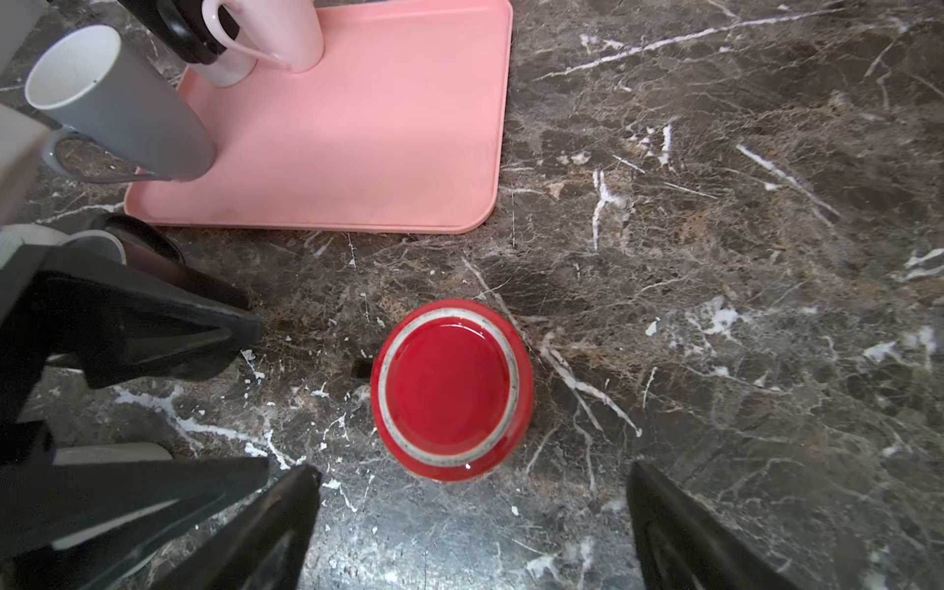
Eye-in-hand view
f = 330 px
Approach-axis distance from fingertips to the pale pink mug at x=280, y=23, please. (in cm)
32.9cm.
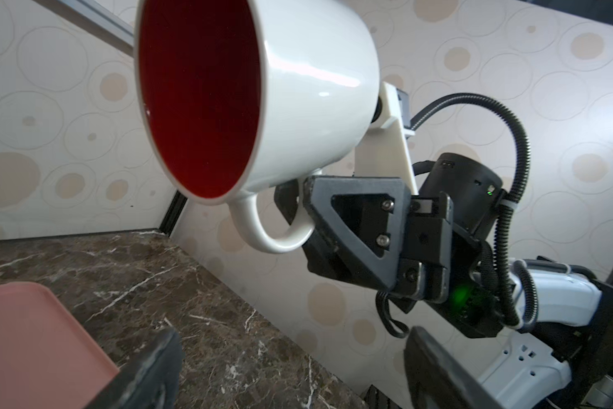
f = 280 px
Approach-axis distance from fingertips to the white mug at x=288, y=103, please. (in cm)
2.9cm.
